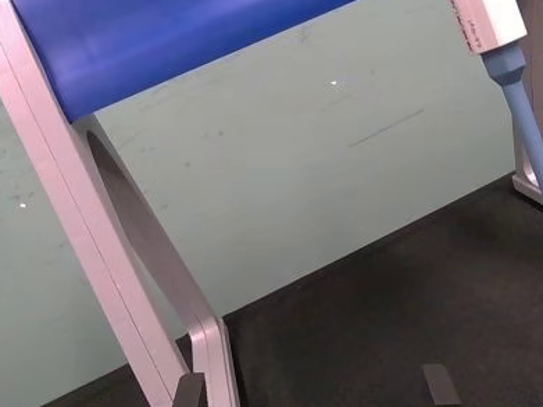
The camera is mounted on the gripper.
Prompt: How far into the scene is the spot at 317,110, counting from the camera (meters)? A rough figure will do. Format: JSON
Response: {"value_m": 0.68}

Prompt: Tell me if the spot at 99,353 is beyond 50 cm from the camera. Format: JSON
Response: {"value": true}

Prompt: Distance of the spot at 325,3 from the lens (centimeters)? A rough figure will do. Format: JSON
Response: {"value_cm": 26}

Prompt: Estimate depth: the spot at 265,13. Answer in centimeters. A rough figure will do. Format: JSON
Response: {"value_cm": 26}

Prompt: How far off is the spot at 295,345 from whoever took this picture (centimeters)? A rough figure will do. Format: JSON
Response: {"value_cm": 37}

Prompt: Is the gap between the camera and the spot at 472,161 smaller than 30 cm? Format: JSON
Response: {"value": false}

